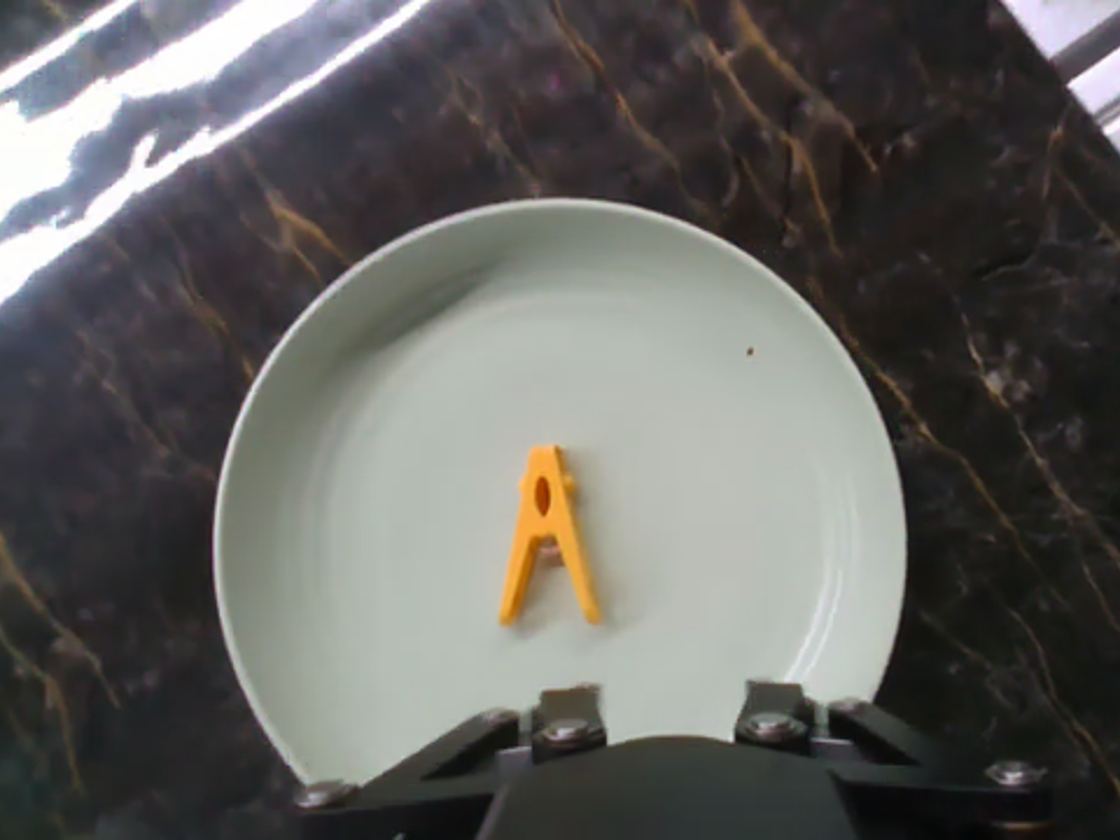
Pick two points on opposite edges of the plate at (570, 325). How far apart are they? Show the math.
Actual span ≈ 19.4 cm
Edges: (217, 518), (884, 437)
Span in pixels = √((884 - 217)² + (518 - 437)²) = 672 px
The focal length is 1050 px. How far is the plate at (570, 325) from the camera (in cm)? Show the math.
Depth = focal length × actual span / span in pixels = 1050 × 19.4 / 672 = 30.3 cm
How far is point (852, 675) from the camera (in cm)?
29.6
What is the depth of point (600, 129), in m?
0.332
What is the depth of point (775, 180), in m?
0.327
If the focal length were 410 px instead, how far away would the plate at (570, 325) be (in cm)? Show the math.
Depth = focal length × actual span / span in pixels = 410 × 19.4 / 672 = 11.8 cm
